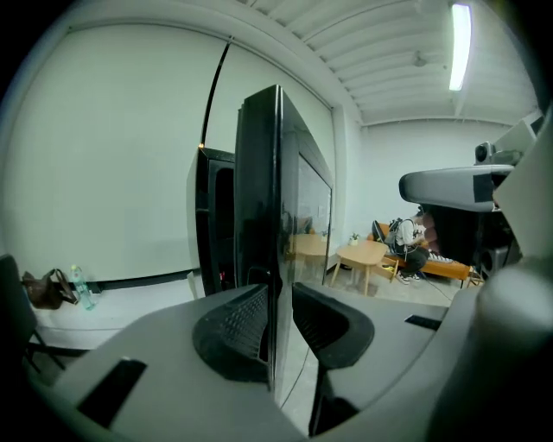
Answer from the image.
Which is further into the scene, the spot at pixel (186, 240) or the door at (259, 198)?
the spot at pixel (186, 240)
From the camera, how far is the spot at pixel (361, 313)? Measure in millimeters.
53 millimetres
Distance of the spot at pixel (349, 272) from the lens? Measure in millimeters.
1686 millimetres
Verify: the spot at pixel (395, 172) has smaller depth from the camera than the spot at pixel (173, 248). Reply YES or NO.
NO
Is the spot at pixel (383, 151) or is the spot at pixel (389, 277) the farther one from the camera?
the spot at pixel (383, 151)
